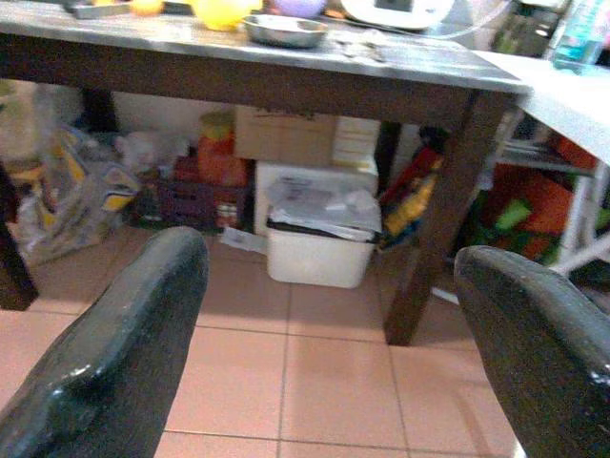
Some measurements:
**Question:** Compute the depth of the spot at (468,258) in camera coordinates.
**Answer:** about 9.9 cm

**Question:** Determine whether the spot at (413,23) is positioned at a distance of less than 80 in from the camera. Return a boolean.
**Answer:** true

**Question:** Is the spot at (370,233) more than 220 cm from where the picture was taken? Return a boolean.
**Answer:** false

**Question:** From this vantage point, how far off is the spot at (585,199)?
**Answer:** about 73.1 cm

